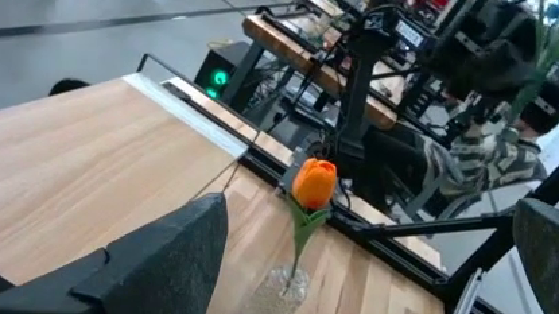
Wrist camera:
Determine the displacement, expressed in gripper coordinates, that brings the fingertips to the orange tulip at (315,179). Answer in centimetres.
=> 3.0 centimeters left, 10.0 centimeters down, 24.1 centimeters forward.
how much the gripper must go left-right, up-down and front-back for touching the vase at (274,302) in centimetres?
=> 8.6 centimeters left, 29.1 centimeters down, 31.6 centimeters forward.
